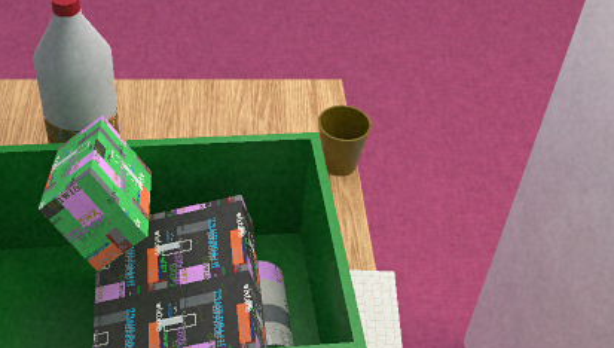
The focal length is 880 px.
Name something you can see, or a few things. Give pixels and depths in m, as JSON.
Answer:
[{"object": "cup", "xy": [344, 128], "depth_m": 1.227}, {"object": "box", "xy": [183, 287], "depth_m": 0.926}]

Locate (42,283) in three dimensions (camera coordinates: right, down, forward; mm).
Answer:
(-319, 132, 1047)

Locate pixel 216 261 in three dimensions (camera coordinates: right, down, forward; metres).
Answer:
(-0.098, 0.093, 0.940)

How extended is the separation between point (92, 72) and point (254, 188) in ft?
0.780

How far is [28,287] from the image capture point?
1041 millimetres

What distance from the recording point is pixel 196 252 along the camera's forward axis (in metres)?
0.952

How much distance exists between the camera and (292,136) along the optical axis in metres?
1.018

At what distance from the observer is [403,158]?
92.22 inches

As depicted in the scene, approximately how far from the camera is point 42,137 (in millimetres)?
1227

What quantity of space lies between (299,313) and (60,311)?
0.925ft

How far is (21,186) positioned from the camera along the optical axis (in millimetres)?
1005

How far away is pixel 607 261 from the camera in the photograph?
1.256 meters

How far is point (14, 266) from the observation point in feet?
3.479
